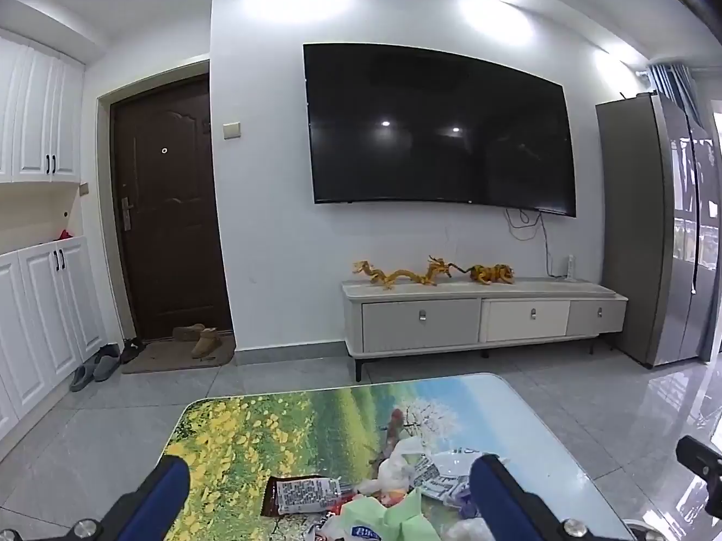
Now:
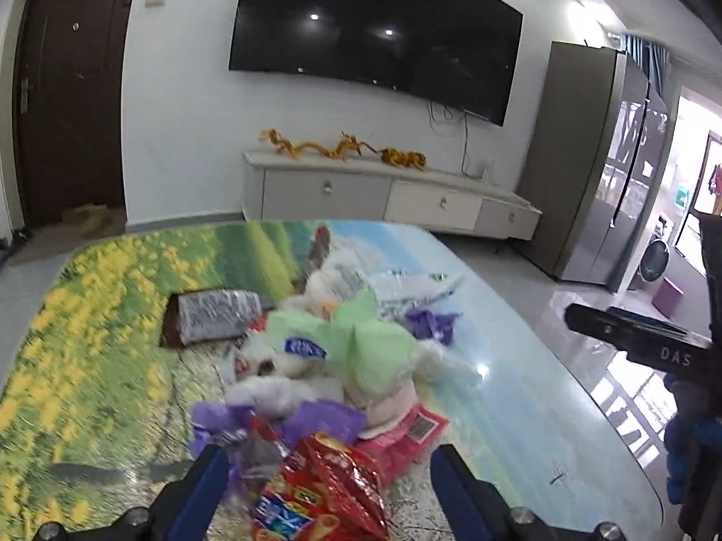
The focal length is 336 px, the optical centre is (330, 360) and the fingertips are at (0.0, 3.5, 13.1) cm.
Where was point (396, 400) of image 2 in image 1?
out of view
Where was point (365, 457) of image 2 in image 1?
out of view
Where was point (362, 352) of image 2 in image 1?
out of view
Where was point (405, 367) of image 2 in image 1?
out of view
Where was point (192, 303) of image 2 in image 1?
[286, 487]
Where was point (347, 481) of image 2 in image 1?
out of view
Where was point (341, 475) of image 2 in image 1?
out of view
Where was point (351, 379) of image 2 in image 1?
out of view
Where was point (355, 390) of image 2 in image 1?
out of view
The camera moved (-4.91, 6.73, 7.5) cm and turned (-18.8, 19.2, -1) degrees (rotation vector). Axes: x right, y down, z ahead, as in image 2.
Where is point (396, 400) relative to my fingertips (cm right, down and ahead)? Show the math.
In image 1: out of view, so can't triangulate
Depth by eye ≈ 21.5 cm
Right of the camera = (x − centre x) × depth ÷ focal length = (396 − 330) × 21.5 ÷ 336 = 4.2 cm
Down from the camera = (y − centre y) × depth ÷ focal length = (400 − 360) × 21.5 ÷ 336 = 2.6 cm
Offset = (right, down, depth) − fingertips = (4.2, 2.6, 21.5) − (0.0, 3.5, 13.1) = (4.2, -0.9, 8.4) cm
Between the fingers? no
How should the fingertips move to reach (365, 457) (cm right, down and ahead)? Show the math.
In image 1: out of view, so can't triangulate
Depth by eye ≈ 14.2 cm
Right of the camera ≈ 1.5 cm
Down from the camera ≈ 4.3 cm
Offset = (right, down, depth) − fingertips = (1.5, 4.3, 14.2) − (0.0, 3.5, 13.1) = (1.5, 0.8, 1.1) cm
Between the fingers? maybe
